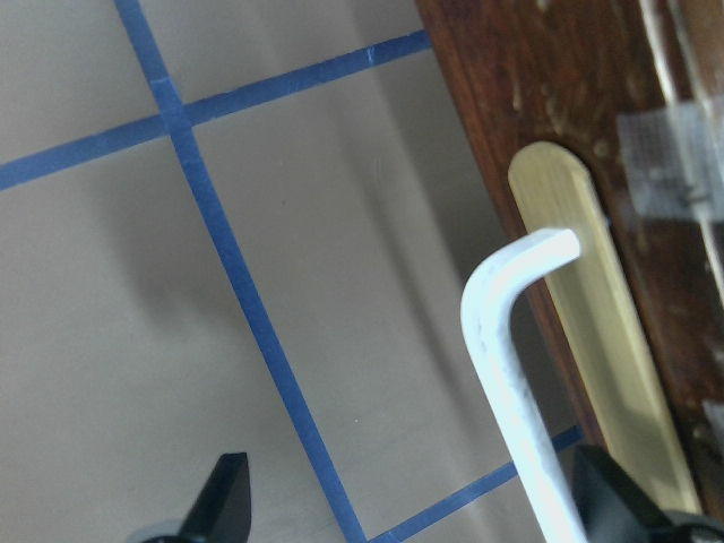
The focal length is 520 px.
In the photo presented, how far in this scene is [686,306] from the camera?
0.123 meters

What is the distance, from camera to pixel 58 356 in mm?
234

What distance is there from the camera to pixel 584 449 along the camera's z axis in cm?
14.1

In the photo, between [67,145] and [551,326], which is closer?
[551,326]

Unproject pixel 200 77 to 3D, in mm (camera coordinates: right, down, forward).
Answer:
(-76, -91, 242)

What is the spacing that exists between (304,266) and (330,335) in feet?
0.124

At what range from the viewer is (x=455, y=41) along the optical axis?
151mm

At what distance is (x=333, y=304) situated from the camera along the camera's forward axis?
267mm

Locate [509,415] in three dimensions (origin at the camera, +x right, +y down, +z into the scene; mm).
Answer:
(40, 39, 145)

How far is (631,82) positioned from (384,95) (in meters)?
0.171

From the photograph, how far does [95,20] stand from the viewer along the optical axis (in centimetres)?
22.9

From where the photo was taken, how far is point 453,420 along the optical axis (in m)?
0.290

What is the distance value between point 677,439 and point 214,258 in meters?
0.197

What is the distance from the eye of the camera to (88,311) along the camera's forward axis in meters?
0.236

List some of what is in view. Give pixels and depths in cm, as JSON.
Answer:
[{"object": "white handle", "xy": [508, 373], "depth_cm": 14.5}]

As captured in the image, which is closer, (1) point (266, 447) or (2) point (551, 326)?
(2) point (551, 326)

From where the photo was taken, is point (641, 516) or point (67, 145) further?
point (67, 145)

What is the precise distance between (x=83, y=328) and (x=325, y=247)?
117 millimetres
